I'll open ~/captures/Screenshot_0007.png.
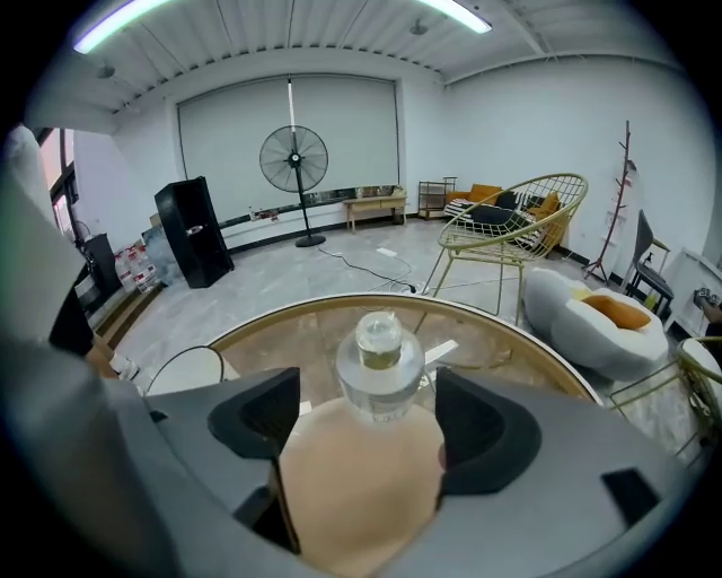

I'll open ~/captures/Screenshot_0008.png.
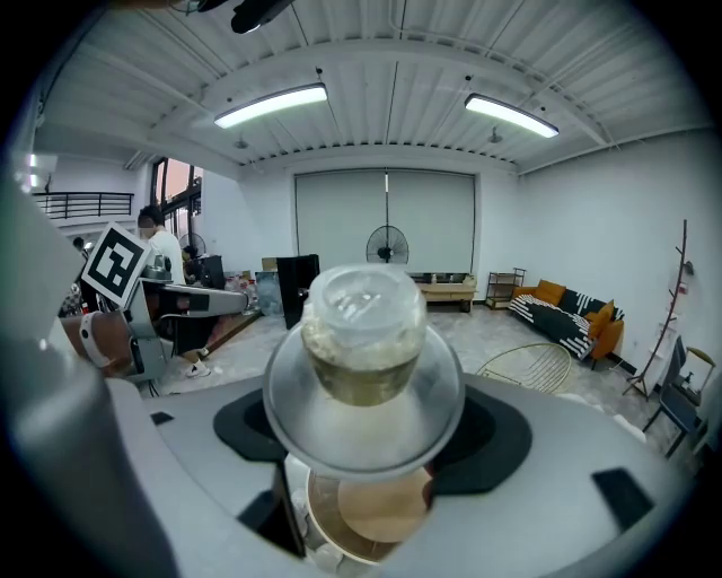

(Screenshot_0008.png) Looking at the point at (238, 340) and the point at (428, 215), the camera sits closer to the point at (238, 340).
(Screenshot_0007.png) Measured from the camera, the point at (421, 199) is 10 ft away.
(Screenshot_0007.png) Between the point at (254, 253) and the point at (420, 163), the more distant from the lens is the point at (420, 163).
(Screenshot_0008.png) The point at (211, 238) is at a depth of 10 ft.
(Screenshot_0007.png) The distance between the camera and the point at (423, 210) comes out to 10 ft.
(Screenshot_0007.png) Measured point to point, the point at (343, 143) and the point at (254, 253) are 7 ft apart.
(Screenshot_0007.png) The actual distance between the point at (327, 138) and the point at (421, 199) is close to 6 ft.
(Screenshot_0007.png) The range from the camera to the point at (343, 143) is 7 ft.
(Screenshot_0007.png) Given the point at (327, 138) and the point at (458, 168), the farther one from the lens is the point at (458, 168).
